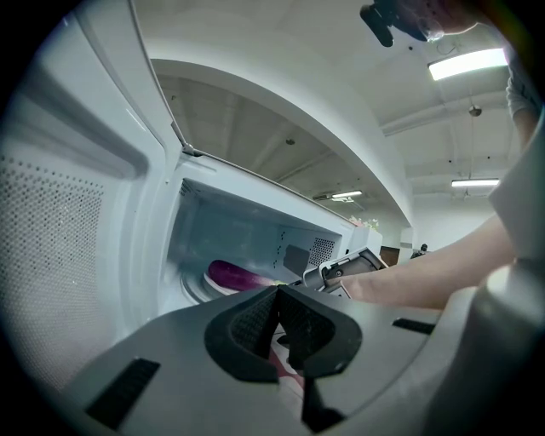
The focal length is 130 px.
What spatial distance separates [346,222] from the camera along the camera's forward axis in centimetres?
24.4

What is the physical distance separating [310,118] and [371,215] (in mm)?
4290

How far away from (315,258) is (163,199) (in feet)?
0.977

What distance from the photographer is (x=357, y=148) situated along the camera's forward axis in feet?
4.544

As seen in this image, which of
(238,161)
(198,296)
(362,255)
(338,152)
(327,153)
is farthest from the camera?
(238,161)

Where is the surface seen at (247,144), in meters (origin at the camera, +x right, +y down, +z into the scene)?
(-0.767, -2.234, 3.424)

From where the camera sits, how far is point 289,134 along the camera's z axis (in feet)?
8.543

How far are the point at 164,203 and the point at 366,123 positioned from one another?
264.2 cm

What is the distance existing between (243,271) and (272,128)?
126.48 inches

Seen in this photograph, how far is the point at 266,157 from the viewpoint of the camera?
3.887 meters

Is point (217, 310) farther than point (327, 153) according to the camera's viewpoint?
No

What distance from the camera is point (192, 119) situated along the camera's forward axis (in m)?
2.605

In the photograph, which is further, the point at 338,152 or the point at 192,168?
the point at 338,152

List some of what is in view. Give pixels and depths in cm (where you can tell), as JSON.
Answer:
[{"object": "purple eggplant", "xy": [234, 274], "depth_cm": 23.6}, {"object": "glass turntable", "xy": [198, 289]}]

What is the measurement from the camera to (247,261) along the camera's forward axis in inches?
16.74

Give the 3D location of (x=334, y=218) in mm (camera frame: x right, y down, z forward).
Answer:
(112, -3, 225)

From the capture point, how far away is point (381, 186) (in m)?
1.753

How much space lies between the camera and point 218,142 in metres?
3.535
